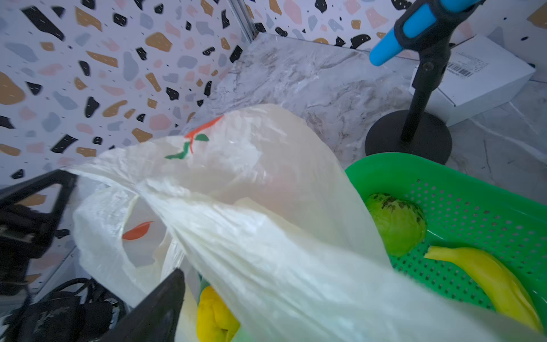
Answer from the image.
| gripper nearer the banana vs the green fruit | The green fruit |
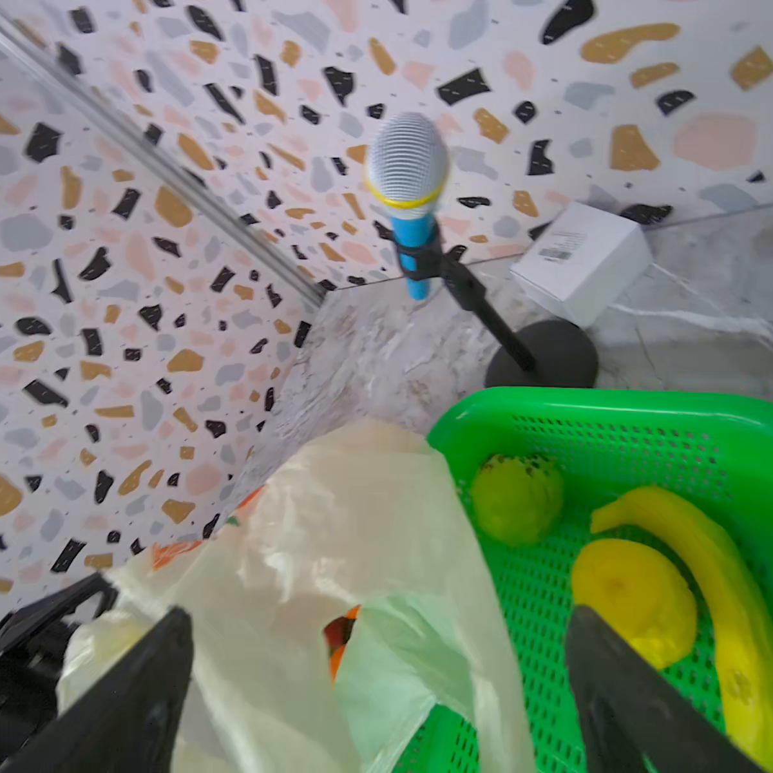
| gripper nearer the white box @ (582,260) vs the banana | The banana |
